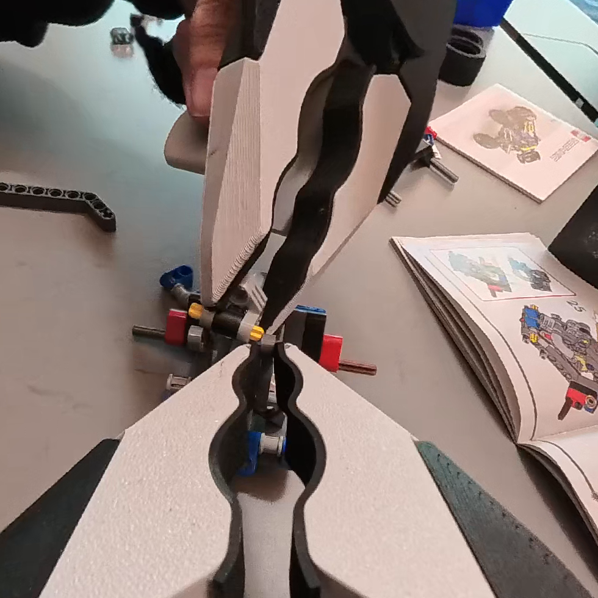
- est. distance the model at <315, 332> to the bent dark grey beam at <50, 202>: 15 cm
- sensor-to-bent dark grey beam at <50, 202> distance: 25 cm
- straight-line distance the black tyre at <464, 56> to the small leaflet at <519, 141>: 9 cm
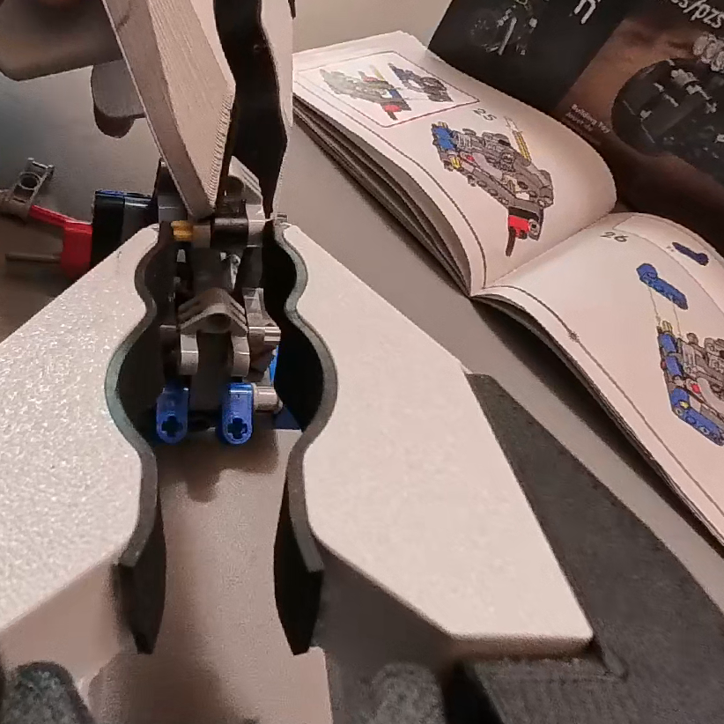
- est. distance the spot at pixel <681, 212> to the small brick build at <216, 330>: 24 cm
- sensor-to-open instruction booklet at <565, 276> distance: 27 cm
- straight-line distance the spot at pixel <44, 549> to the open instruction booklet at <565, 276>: 23 cm
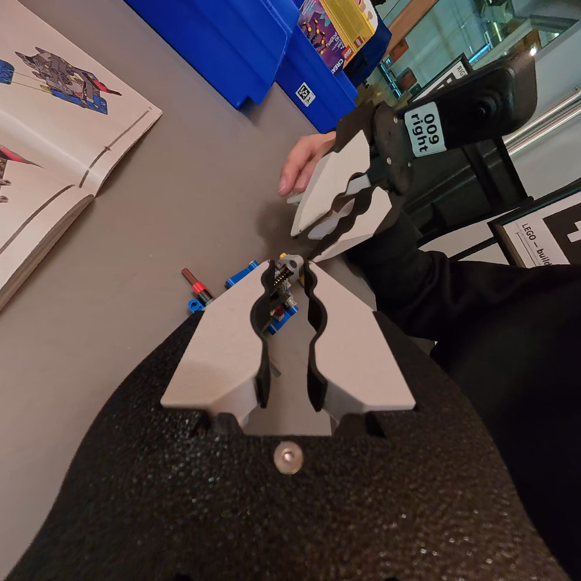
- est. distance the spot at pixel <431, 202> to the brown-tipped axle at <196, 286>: 126 cm
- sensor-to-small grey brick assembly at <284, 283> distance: 15 cm
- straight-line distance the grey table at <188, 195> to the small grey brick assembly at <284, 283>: 13 cm
